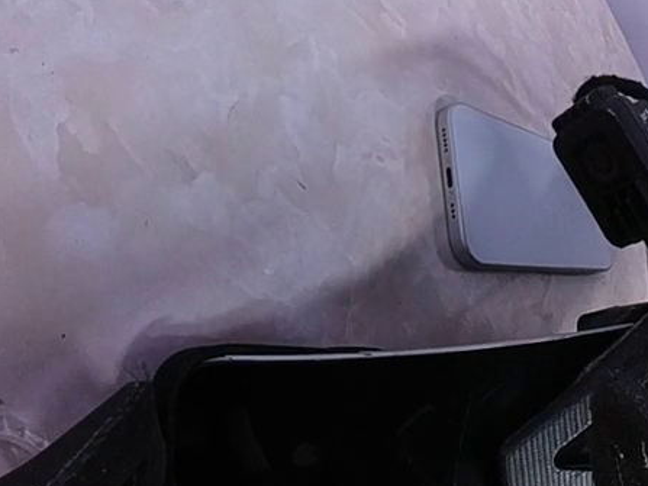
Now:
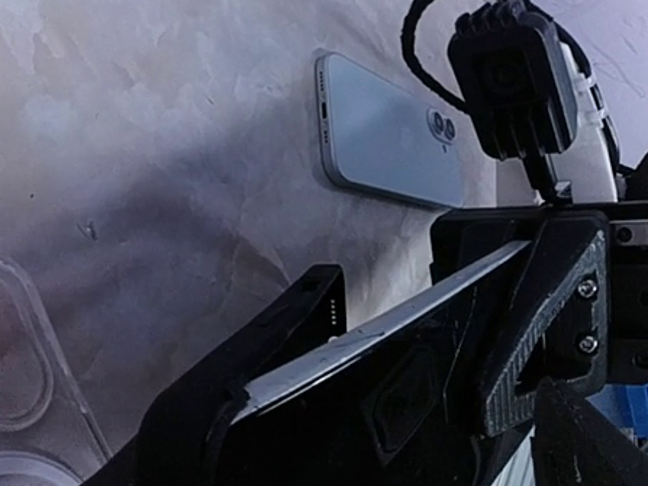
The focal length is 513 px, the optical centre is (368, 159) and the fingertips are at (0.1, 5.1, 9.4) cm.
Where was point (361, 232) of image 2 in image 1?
[496, 320]
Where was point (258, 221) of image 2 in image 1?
[369, 330]
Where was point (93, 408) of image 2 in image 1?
out of view
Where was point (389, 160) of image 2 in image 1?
[528, 228]
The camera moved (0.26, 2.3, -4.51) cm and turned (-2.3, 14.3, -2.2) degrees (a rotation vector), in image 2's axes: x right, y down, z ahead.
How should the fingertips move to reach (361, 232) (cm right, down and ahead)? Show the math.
In image 1: (496, 320)
Lens distortion: too large to triangulate
Depth ≈ 25.6 cm
Right of the camera = (x − centre x) × depth / focal length = (361 − 368) × 25.6 / 513 = -0.3 cm
Down from the camera = (y − centre y) × depth / focal length = (232 − 159) × 25.6 / 513 = 3.6 cm
From the fingertips = (right, down, depth) − fingertips = (-0.3, 3.6, 25.6) − (0.1, 5.1, 9.4) = (-0.4, -1.5, 16.2) cm
If I closed now, would that point be between the fingertips? no
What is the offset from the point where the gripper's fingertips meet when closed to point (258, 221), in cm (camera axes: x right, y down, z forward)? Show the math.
In image 1: (369, 330)
Lens distortion: small
With the camera's turn undone = (369, 330) rotated by (2.3, -14.3, 2.2) degrees = (233, 310)
Disparity in y = 310 − 221 = 89 px
Pixels from centre = 310 − 159 = 151 px
Depth = (focal length × move down − pixels from centre × move ahead) / disparity = (513 × 2.3 − 151 × (-4.51)) / 89 = (1179.9 − (-681.01)) / 89 = 1860.91 / 89 = 20.9 cm
Right of the camera = (x − centre x) × depth / focal length = (258 − 368) × 20.9 / 513 = -4.5 cm
Down from the camera = (y − centre y) × depth / focal length = (221 − 159) × 20.9 / 513 = 2.5 cm
From the fingertips = (right, down, depth) − fingertips = (-4.5, 2.5, 20.9) − (0.1, 5.1, 9.4) = (-4.6, -2.6, 11.5) cm
If I closed now, would that point be between the fingertips? no
